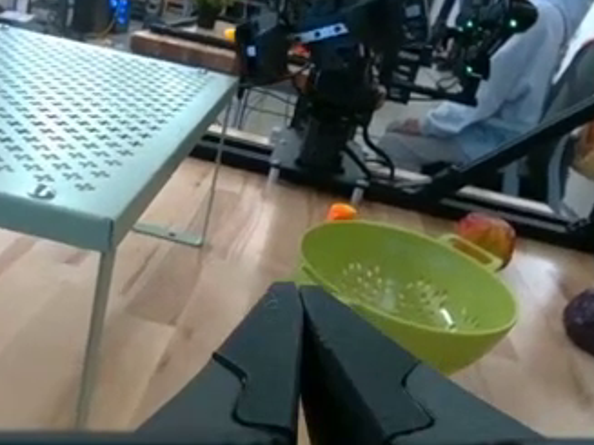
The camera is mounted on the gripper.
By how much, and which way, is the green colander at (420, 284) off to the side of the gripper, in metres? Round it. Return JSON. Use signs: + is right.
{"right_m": 0.13}
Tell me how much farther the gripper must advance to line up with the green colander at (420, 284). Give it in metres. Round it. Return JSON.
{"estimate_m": 0.31}
